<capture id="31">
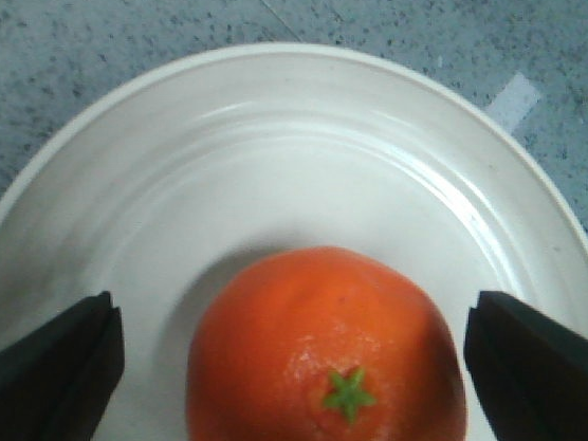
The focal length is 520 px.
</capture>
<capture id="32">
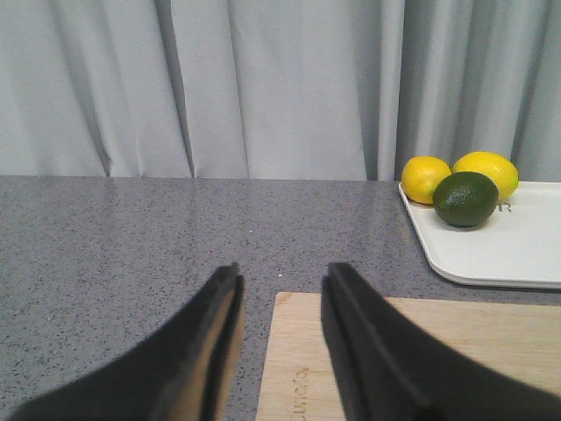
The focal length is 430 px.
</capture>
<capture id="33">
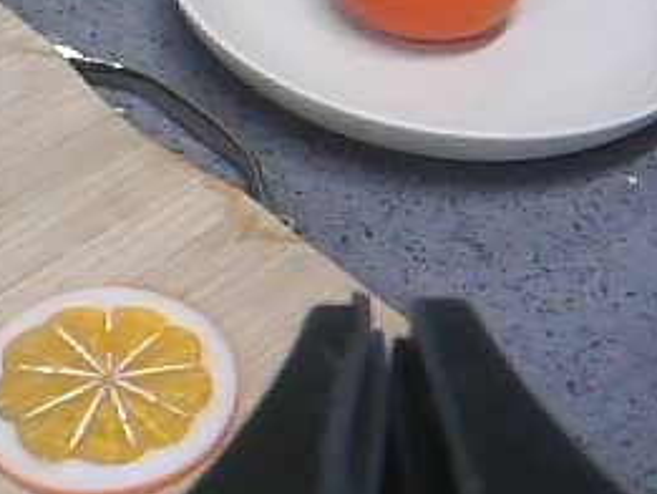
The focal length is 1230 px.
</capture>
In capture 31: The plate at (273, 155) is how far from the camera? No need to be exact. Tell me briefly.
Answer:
Roughly 174 mm.
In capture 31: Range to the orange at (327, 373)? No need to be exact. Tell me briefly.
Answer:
Somewhere near 109 mm.
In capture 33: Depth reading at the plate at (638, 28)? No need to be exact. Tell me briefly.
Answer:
Roughly 427 mm.
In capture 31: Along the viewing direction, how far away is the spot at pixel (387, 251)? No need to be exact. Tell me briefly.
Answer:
Maybe 185 mm.
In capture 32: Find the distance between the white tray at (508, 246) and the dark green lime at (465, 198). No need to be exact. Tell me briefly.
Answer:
About 70 mm.
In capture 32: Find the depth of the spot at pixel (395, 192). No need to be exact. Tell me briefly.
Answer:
643 mm from the camera.
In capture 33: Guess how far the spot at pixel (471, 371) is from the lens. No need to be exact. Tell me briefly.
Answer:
Around 106 mm.
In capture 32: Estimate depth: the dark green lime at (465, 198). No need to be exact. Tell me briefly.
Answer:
Maybe 494 mm.
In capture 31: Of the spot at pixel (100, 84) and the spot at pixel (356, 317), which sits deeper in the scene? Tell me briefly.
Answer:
Probably the spot at pixel (100, 84).
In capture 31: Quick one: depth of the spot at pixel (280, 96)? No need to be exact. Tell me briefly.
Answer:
Maybe 163 mm.
